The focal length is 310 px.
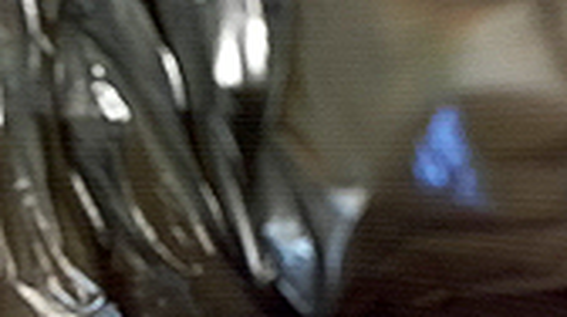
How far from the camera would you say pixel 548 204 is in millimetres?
101

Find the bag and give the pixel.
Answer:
(123, 126)

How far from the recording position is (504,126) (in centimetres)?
11.3

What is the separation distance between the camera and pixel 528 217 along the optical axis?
4.07 inches

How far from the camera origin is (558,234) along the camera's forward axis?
0.10 metres

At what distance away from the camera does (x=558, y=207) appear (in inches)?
4.00
